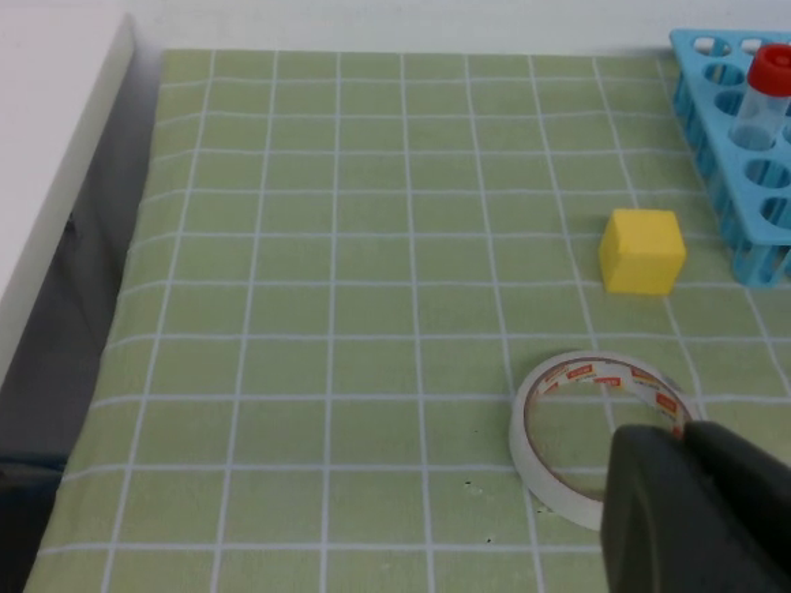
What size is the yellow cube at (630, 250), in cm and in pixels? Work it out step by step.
Physical span: about 5.1 cm
Opposite edges: (600, 249), (685, 254)
Apparent span = sqrt((685 - 600)^2 + (254 - 249)^2) = 85 px
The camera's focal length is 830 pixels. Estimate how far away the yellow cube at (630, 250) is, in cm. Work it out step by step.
Depth = focal length * physical span / apparent span = 830 * 5.1 / 85 = 49.8 cm
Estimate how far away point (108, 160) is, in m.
0.79
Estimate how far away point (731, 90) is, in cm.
57.7
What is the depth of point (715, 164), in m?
0.57
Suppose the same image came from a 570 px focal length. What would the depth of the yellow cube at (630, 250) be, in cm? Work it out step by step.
Depth = focal length * physical span / apparent span = 570 * 5.1 / 85 = 34.2 cm
